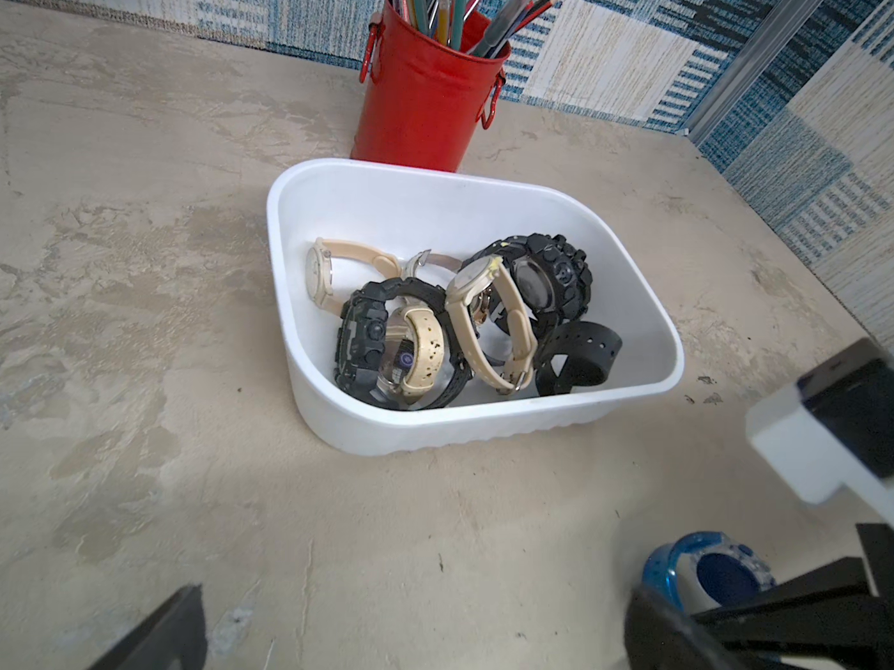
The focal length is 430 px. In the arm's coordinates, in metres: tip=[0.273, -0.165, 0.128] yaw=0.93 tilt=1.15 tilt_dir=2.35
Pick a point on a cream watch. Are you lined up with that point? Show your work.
Cream watch: pixel (483, 271)
Going straight down, the gripper lands at: (332, 654)
Offset right in the picture ≈ 0.050 m
Offset up in the picture ≈ 0.160 m
Picture right, in the arm's axes = (cos(yaw), sin(yaw)) = (cos(0.93), sin(0.93)) = (0.598, 0.802)
Picture up, in the arm's axes = (-sin(yaw), cos(yaw)) = (-0.802, 0.598)
Move = offset right * picture right + offset up * picture up = 0.050 * (0.598, 0.802) + 0.160 * (-0.802, 0.598) = (-0.098, 0.136) m
New position = tip + move = (0.273, -0.165) + (-0.098, 0.136) = (0.175, -0.029) m
Distance to move = sqrt((-0.098)^2 + 0.136^2) = 0.168 m
Lined up (within 0.02 m)? 0.168 >= 0.02, so no
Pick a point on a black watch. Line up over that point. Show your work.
Black watch: pixel (363, 314)
Going straight down, the gripper lands at: (332, 654)
Offset right in the picture ≈ -0.009 m, ignoring height (the point only appears right of the landing spot because of the viewpoint)
Offset up in the picture ≈ 0.129 m
Picture right, in the arm's axes = (cos(yaw), sin(yaw)) = (cos(0.93), sin(0.93)) = (0.598, 0.802)
Picture up, in the arm's axes = (-sin(yaw), cos(yaw)) = (-0.802, 0.598)
Move = offset right * picture right + offset up * picture up = -0.009 * (0.598, 0.802) + 0.129 * (-0.802, 0.598) = (-0.109, 0.070) m
New position = tip + move = (0.273, -0.165) + (-0.109, 0.070) = (0.164, -0.095) m
Distance to move = sqrt((-0.109)^2 + 0.070^2) = 0.130 m
Lined up already (within 0.02 m)? 0.130 >= 0.02, so no
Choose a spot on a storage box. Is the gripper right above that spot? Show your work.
Storage box: pixel (406, 210)
Going straight down, the gripper lands at: (332, 654)
Offset right in the picture ≈ 0.013 m
Offset up in the picture ≈ 0.228 m
Picture right, in the arm's axes = (cos(yaw), sin(yaw)) = (cos(0.93), sin(0.93)) = (0.598, 0.802)
Picture up, in the arm's axes = (-sin(yaw), cos(yaw)) = (-0.802, 0.598)
Move = offset right * picture right + offset up * picture up = 0.013 * (0.598, 0.802) + 0.228 * (-0.802, 0.598) = (-0.175, 0.147) m
New position = tip + move = (0.273, -0.165) + (-0.175, 0.147) = (0.098, -0.018) m
Distance to move = sqrt((-0.175)^2 + 0.147^2) = 0.229 m
Lined up (within 0.02 m)? 0.229 >= 0.02, so no
